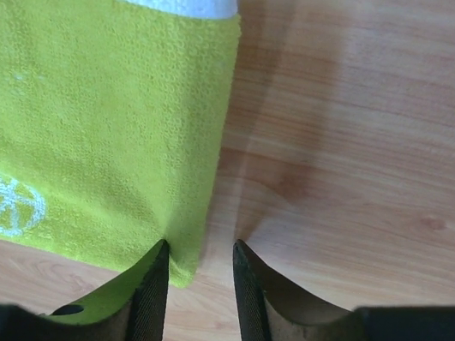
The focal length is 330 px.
(1) I want to know the distance between the gripper fingertips and the towel at (x=80, y=110). Use inches.
Solution: That's about 3.0 inches.
